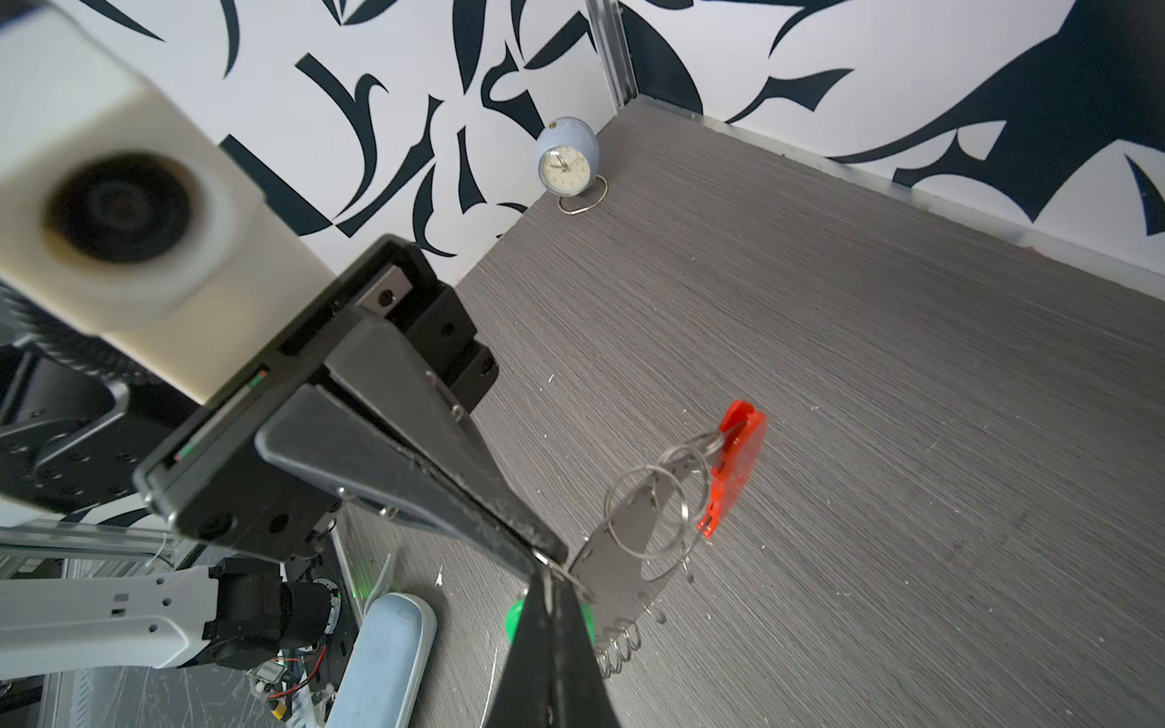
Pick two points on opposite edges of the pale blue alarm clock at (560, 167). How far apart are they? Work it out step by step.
Actual span ~ 8.3 cm
Edges: (538, 173), (599, 158)
Span in the image = sqrt((599 - 538)**2 + (173 - 158)**2) = 63 px
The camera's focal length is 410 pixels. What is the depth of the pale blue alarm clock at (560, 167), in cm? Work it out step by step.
Depth = focal length * actual span / span in the image = 410 * 8.3 / 63 = 54.0 cm
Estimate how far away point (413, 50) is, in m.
0.497
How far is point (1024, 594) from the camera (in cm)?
27.3
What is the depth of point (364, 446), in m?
0.105
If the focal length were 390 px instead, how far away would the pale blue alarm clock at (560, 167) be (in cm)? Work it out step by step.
Depth = focal length * actual span / span in the image = 390 * 8.3 / 63 = 51.4 cm
